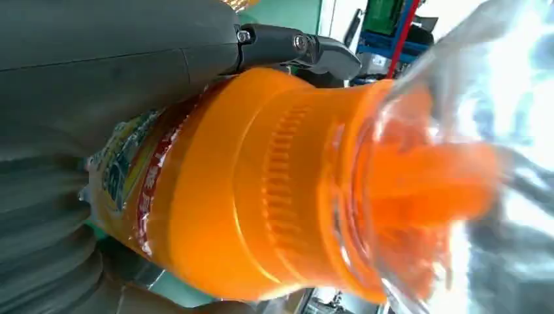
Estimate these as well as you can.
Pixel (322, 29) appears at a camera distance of 83.9 cm.
